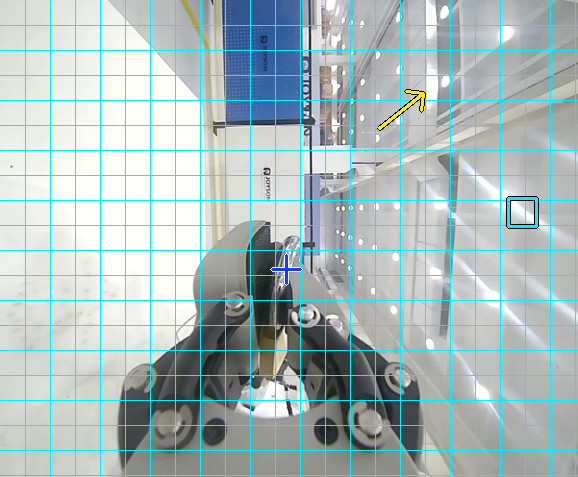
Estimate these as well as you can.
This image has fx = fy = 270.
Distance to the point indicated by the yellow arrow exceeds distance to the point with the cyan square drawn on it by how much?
1.47 m.
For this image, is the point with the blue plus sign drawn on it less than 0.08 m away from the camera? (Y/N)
N.
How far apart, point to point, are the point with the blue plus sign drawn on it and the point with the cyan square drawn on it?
4.18 m.
